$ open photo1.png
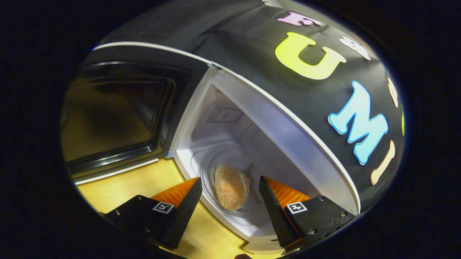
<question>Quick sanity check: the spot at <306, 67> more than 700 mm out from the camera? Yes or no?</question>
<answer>No</answer>
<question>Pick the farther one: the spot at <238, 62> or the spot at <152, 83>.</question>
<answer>The spot at <238, 62></answer>
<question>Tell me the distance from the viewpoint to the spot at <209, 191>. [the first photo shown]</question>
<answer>Approx. 200 mm</answer>
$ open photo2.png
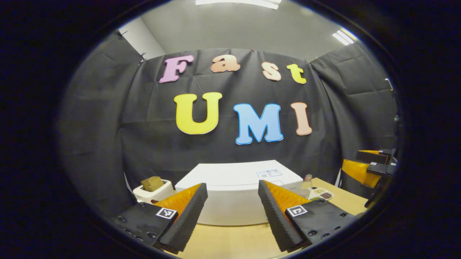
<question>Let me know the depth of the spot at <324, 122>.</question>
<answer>Approx. 816 mm</answer>
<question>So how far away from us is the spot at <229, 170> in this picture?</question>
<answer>Approx. 458 mm</answer>
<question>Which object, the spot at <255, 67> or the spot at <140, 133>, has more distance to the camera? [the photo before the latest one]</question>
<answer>The spot at <255, 67></answer>
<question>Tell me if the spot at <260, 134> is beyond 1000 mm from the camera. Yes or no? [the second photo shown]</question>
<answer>No</answer>
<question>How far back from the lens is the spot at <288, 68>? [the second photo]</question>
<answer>Approx. 948 mm</answer>
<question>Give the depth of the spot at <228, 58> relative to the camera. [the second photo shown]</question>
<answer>Approx. 893 mm</answer>
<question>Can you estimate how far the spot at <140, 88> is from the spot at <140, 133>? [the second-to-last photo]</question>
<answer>Approx. 95 mm</answer>
